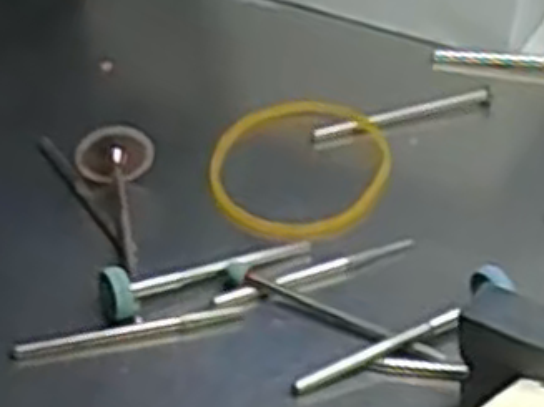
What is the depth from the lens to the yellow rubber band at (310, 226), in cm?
25.6
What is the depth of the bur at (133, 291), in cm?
22.8
